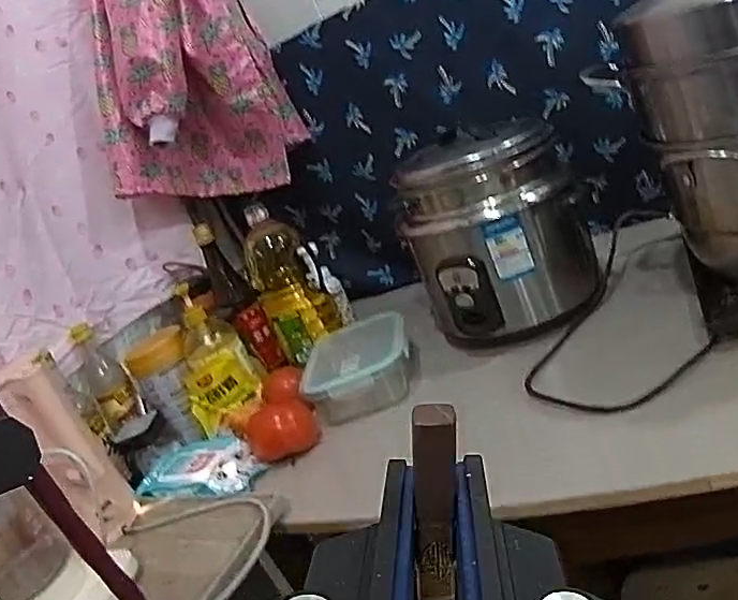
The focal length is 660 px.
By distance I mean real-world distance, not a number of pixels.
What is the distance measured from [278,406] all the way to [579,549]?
0.413 metres

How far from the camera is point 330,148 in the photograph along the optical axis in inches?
46.60

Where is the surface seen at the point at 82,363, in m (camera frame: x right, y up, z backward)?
(-0.451, -0.095, -0.972)

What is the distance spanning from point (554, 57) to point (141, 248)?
2.495 feet

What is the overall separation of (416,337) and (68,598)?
0.648m

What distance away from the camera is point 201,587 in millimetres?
603

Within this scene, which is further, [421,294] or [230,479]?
[421,294]

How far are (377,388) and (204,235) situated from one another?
1.392ft

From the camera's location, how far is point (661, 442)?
1.833 ft

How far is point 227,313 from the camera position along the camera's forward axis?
1020mm

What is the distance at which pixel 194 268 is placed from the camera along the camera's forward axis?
116.0 cm

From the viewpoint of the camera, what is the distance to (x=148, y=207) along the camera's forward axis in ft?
3.734

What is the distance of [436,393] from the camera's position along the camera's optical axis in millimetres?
845

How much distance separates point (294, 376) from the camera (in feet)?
3.024

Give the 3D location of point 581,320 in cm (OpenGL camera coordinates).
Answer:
(28.3, -2.7, -85.6)

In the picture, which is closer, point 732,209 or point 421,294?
point 732,209

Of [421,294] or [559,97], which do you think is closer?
[559,97]
